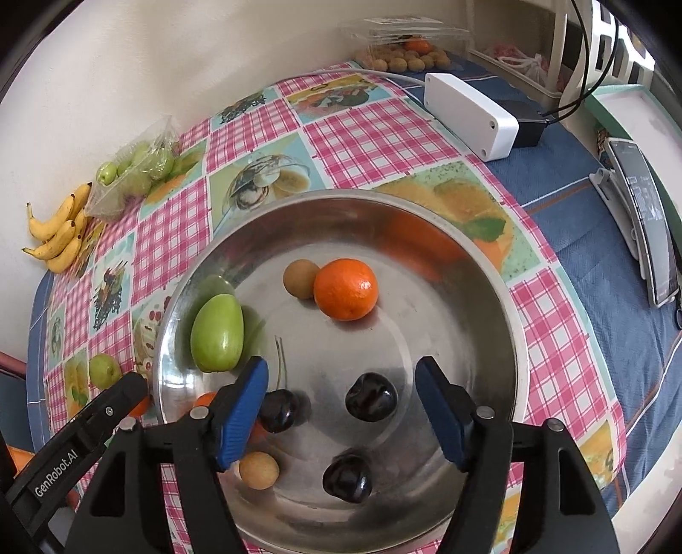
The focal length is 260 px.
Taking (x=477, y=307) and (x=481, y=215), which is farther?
(x=481, y=215)

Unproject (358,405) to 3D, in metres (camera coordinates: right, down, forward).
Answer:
(0.010, 0.059, 0.128)

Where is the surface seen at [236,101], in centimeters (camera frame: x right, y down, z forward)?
(-17.5, -32.6, 33.1)

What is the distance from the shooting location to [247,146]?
258mm

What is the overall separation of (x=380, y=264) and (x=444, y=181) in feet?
0.314

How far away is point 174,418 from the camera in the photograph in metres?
0.140

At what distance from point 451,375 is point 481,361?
2.0 cm

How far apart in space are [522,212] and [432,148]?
102 millimetres

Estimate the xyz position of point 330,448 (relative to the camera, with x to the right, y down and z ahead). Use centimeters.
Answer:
(-0.5, 9.5, 13.9)

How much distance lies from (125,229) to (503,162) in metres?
0.463

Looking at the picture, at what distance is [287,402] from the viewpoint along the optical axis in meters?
0.138

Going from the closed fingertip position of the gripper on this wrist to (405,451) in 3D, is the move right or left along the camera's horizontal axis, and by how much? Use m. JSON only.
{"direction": "right", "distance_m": 0.038}

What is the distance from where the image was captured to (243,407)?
8.1cm

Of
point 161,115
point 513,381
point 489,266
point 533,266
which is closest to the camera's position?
point 513,381

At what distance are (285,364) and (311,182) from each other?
15.4 centimetres

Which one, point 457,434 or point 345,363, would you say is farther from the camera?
point 345,363

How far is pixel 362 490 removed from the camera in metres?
0.110

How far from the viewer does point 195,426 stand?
63 mm

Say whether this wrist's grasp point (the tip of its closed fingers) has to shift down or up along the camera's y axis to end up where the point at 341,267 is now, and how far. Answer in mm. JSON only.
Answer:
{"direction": "up", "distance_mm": 50}

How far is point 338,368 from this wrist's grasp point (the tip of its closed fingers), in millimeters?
30

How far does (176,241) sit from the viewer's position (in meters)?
0.232

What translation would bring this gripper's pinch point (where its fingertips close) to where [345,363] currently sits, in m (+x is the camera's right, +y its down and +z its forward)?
(0.002, 0.007, 0.028)

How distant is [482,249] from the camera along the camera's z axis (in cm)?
16.3

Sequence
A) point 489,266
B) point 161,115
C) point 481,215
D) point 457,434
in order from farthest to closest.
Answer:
point 161,115, point 481,215, point 489,266, point 457,434

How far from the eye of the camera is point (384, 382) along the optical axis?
0.424 ft
